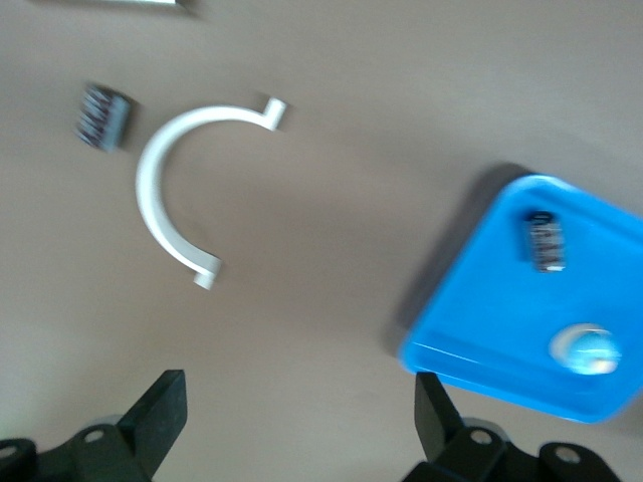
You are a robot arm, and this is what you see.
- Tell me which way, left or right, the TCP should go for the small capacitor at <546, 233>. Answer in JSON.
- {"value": "right"}
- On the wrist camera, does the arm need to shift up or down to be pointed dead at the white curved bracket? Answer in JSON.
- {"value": "up"}
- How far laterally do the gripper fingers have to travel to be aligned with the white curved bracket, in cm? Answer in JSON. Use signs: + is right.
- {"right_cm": -12.0}
